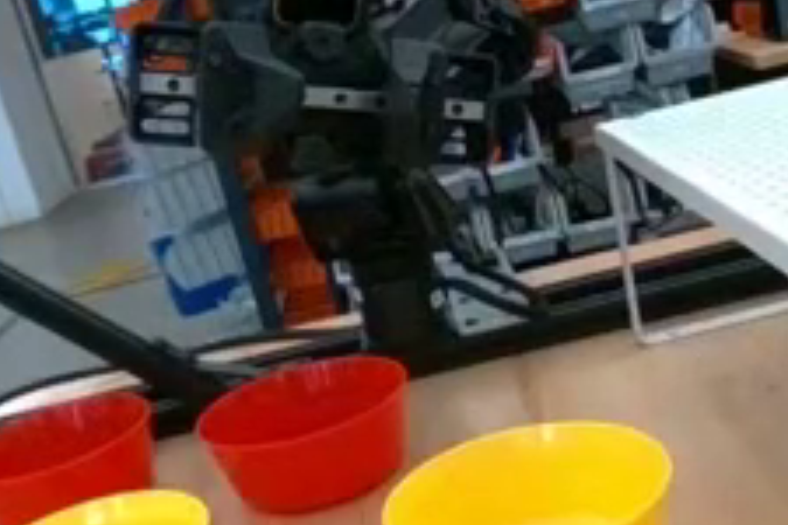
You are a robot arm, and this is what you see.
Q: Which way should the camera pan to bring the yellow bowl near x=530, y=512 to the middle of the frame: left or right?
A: right
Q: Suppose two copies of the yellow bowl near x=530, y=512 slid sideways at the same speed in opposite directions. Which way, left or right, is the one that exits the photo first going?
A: right
